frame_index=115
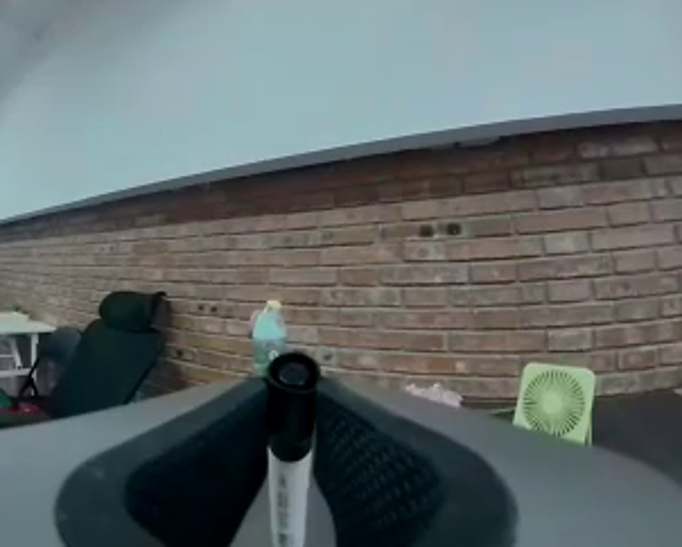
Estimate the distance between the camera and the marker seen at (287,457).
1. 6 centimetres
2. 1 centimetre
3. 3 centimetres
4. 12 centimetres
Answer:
4
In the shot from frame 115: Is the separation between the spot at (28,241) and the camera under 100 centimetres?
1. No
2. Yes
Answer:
1
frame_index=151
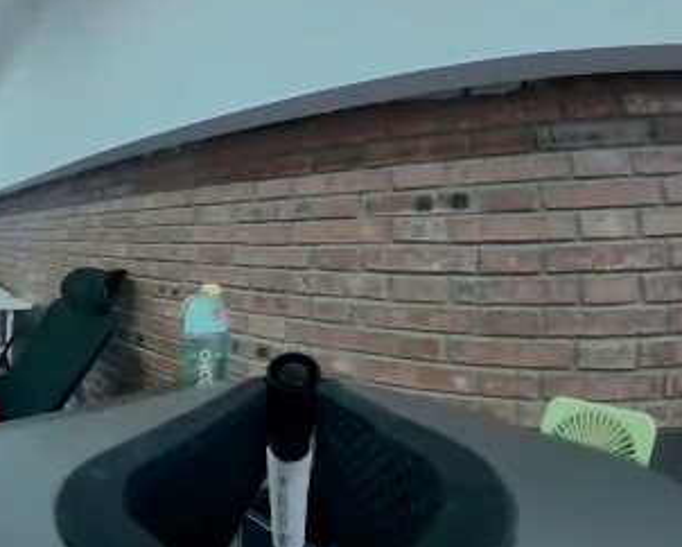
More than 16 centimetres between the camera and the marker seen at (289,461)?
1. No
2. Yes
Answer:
1
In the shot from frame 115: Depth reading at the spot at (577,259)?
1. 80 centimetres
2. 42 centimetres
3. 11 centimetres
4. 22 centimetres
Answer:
1
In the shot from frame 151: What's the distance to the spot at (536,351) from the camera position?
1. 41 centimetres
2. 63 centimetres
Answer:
2
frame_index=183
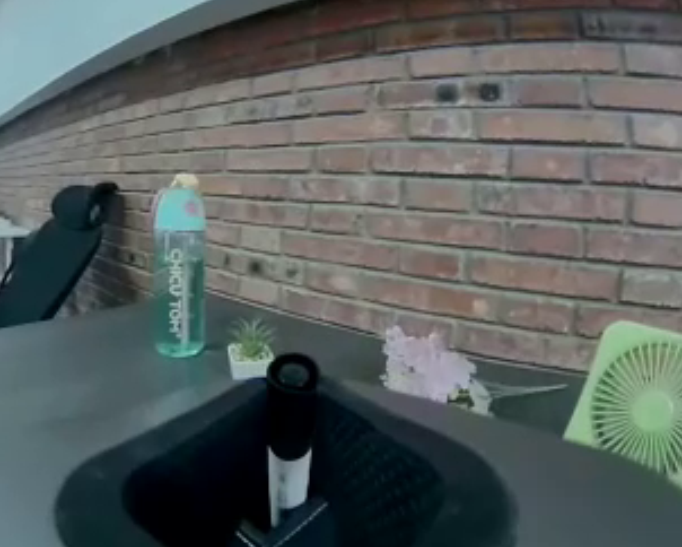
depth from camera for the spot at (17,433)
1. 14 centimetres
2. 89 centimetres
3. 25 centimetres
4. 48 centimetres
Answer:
3
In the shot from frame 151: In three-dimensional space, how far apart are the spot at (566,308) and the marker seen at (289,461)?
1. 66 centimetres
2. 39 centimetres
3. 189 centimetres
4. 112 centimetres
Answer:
1
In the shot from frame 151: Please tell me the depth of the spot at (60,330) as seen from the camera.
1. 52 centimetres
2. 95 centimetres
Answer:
2
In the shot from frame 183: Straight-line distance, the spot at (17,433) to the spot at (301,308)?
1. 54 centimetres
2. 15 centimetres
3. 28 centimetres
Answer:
1
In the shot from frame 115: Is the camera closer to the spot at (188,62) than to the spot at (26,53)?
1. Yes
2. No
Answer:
1
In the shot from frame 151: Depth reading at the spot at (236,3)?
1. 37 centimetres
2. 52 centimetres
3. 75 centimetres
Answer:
3
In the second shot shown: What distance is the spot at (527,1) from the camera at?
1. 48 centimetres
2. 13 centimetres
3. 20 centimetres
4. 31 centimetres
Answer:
1
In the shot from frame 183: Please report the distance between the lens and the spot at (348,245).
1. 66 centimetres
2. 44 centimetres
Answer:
1
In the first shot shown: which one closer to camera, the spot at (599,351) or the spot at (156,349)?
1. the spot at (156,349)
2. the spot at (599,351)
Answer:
2
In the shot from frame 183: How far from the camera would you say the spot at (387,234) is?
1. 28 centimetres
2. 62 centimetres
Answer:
2
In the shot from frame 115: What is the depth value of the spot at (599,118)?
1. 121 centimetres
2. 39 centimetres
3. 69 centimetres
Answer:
3
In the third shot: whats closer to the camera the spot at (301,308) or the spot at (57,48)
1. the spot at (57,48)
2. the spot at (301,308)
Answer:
2
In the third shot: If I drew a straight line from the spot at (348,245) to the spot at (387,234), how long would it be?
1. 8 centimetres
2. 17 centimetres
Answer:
1
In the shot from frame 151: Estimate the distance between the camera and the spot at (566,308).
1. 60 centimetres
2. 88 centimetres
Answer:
1
